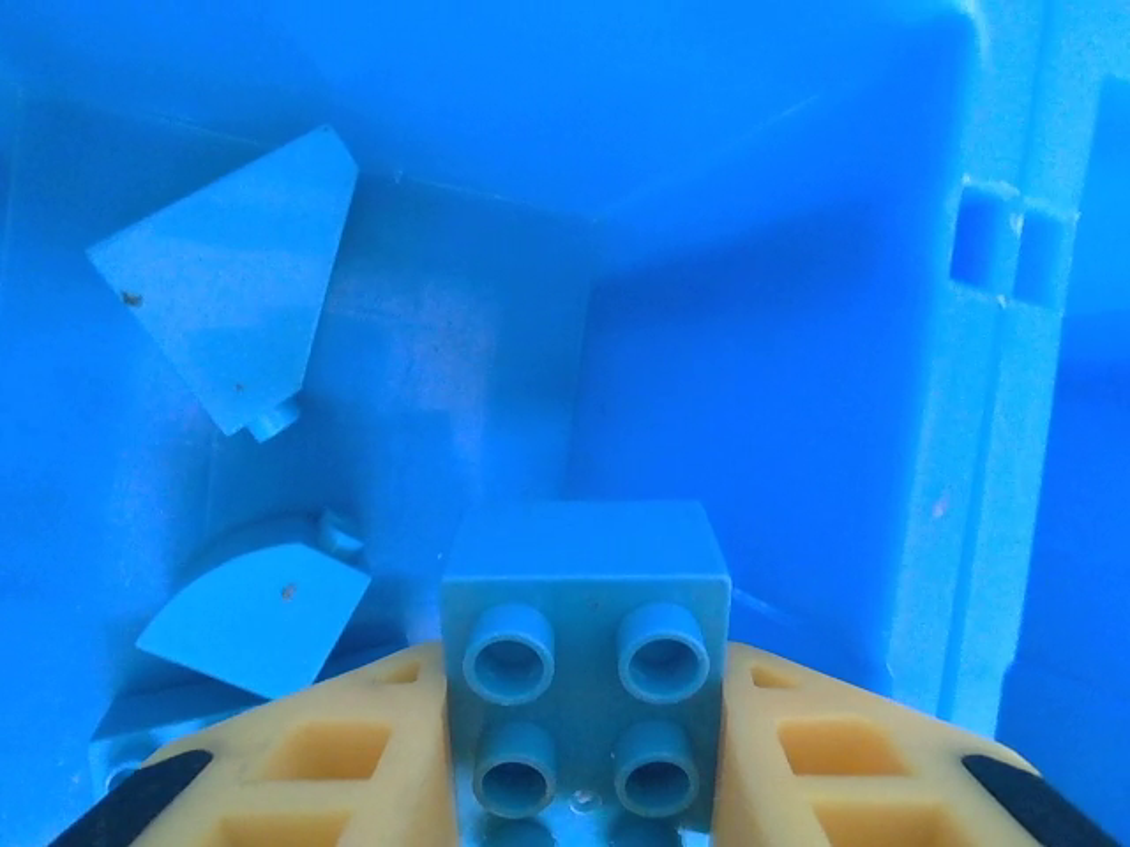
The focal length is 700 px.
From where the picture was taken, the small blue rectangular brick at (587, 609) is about 0.072 m away.
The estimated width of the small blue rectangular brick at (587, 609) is 0.030 m.
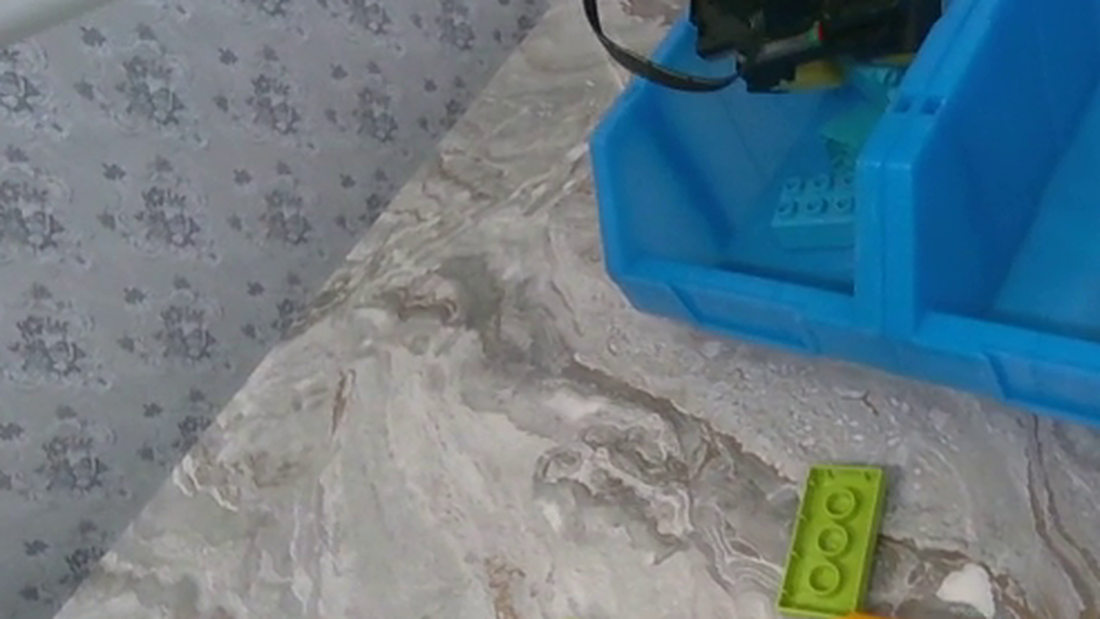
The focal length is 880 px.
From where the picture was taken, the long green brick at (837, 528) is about 0.347 m away.
